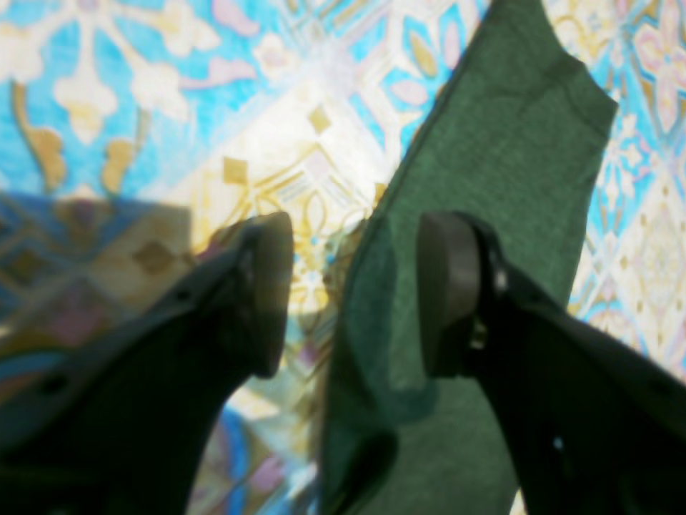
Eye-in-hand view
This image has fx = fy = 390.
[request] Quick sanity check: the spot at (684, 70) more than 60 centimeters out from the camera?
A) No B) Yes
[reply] A
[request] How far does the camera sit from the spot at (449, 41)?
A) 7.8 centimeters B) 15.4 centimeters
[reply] B
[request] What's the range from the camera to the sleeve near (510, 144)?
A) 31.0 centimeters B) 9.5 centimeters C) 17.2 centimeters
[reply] C
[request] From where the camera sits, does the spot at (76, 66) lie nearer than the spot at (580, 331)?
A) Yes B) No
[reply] B
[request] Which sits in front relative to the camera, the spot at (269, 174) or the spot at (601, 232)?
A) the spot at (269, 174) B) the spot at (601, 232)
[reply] A
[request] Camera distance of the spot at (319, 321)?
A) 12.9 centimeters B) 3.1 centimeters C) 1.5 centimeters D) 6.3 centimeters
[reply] A
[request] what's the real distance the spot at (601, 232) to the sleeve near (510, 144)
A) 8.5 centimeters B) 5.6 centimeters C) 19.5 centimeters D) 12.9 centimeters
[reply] A
